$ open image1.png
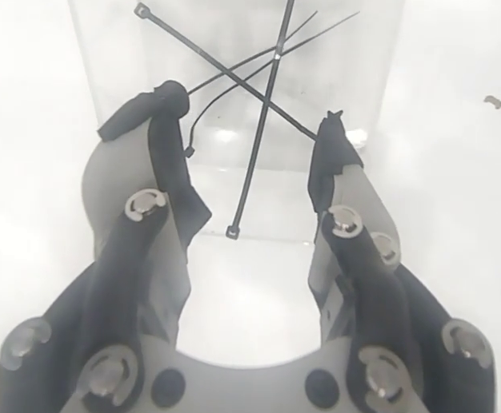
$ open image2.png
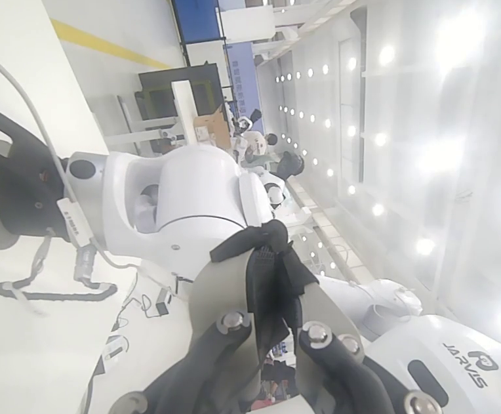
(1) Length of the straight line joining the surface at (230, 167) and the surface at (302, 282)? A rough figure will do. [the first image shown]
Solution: 86 millimetres
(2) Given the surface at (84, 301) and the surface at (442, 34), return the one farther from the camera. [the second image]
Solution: the surface at (442, 34)
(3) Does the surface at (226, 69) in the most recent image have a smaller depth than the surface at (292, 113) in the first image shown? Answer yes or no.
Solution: no
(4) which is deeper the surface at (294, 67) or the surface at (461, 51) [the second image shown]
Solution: the surface at (294, 67)
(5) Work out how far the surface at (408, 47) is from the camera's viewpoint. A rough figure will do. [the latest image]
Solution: 5075 millimetres
